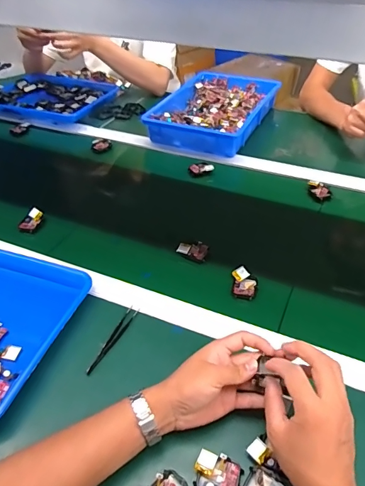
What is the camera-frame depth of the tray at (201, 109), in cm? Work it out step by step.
Opposite edges: (142, 122), (279, 82)
Actual span parallel to the image plane ≈ 37.3 cm
Span in pixels = √((279 - 142)² + (122 - 82)²) = 143 px
Focal length ≈ 390 px
Distance = focal length · actual span / span in pixels = 390 · 37.3 / 143 = 101.7 cm
